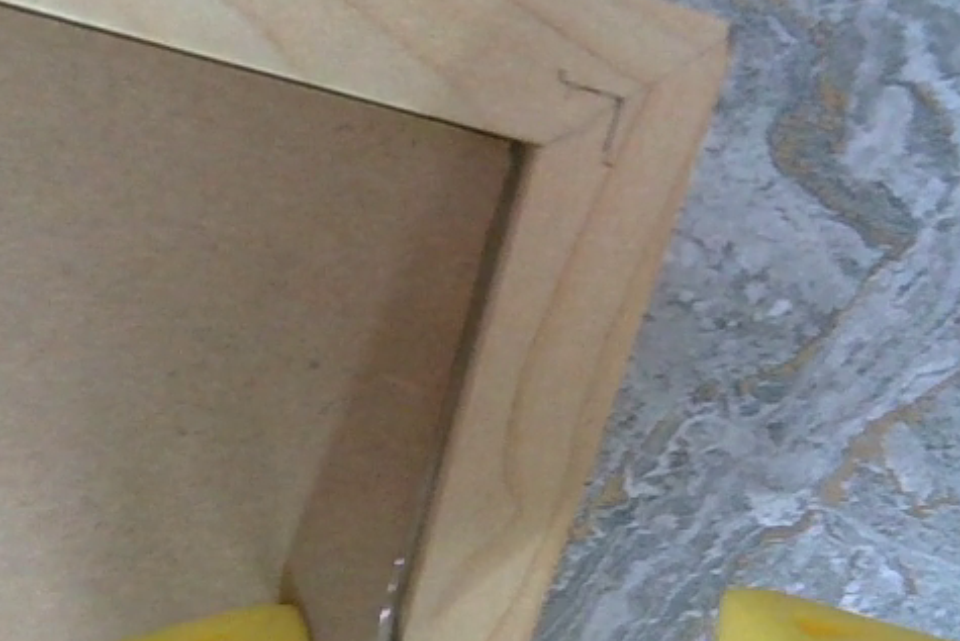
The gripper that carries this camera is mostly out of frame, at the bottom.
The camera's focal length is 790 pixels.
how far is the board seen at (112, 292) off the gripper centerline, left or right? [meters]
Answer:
Left 0.041 metres
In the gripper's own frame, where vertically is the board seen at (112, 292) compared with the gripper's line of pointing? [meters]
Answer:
Up 0.041 metres
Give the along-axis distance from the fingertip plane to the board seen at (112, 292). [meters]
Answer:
~0.007 metres
